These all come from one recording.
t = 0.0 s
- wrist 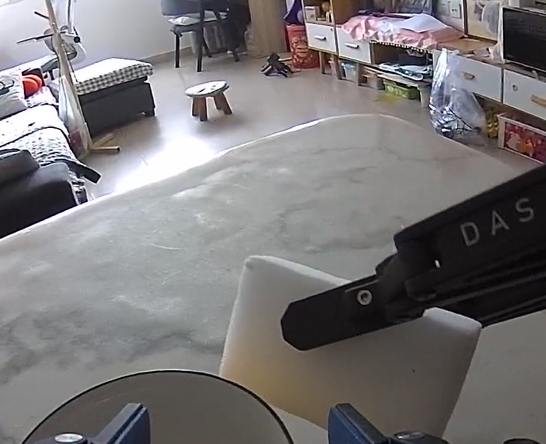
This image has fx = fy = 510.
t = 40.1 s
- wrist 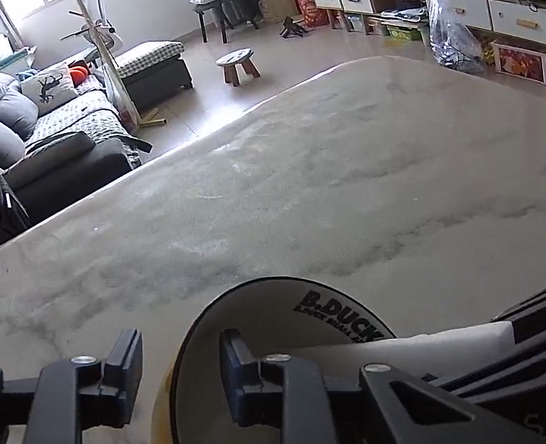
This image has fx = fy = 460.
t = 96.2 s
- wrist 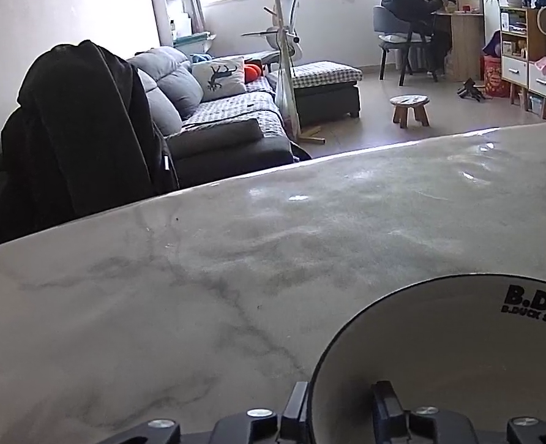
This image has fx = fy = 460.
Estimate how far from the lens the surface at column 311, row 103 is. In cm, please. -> 313 cm
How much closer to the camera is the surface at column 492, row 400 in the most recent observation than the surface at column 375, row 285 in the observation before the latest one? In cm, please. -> 14 cm
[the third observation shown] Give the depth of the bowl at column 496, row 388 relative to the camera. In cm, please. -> 15 cm
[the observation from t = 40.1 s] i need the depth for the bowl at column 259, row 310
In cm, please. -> 17 cm
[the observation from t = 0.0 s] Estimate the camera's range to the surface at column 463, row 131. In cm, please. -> 236 cm
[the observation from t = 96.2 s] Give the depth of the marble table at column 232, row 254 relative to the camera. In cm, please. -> 35 cm
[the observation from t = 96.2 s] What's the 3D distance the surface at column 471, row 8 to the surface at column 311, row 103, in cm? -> 206 cm
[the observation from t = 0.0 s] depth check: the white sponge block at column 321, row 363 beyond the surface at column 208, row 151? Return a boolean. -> false
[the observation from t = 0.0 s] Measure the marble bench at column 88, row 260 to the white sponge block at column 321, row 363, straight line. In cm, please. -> 29 cm
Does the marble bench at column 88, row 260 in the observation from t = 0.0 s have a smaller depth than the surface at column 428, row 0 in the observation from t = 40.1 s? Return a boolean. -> true
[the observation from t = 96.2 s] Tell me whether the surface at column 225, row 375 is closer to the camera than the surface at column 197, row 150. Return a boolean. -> true
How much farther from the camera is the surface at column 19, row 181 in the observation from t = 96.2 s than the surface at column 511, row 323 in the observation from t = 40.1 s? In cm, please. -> 83 cm
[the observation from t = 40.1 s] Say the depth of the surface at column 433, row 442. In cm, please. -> 7 cm
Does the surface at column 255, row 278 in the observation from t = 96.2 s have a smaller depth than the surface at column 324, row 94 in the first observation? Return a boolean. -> true
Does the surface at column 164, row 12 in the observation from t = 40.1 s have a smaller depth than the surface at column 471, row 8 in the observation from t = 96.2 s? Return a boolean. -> false
